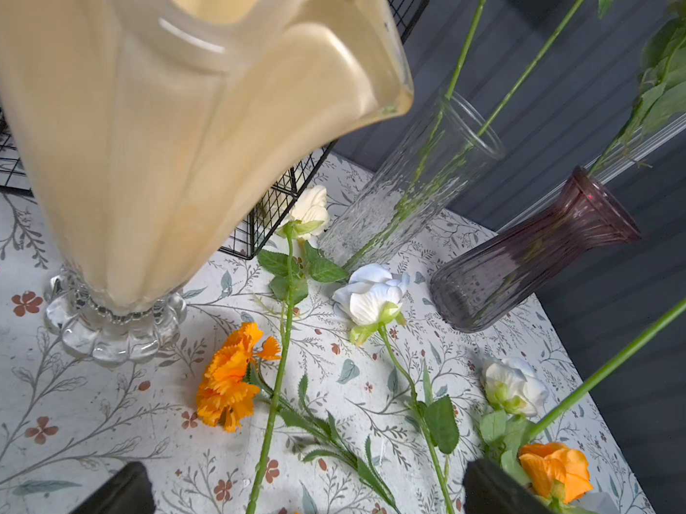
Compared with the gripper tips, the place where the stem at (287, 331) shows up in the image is higher.
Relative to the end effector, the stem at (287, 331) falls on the left.
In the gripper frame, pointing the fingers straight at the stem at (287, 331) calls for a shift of 15 millimetres to the left and 67 millimetres down.
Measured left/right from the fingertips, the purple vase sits 236 millimetres to the right.
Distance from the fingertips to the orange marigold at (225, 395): 135 millimetres.
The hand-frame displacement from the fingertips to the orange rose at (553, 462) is 274 millimetres to the right, 232 millimetres down and 178 millimetres forward.
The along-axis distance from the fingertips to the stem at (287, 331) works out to 174 millimetres.
